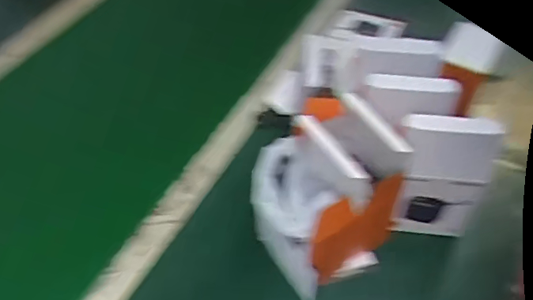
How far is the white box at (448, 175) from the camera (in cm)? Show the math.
Opposite edges: (447, 115), (447, 235)
Real size ~ 13.6 cm
Size in the image = 235 - 115 = 120 px
Focal length ~ 490 px
Distance from the camera = focal length * real size / size in the image = 490 * 13.6 / 120 = 55.5 cm
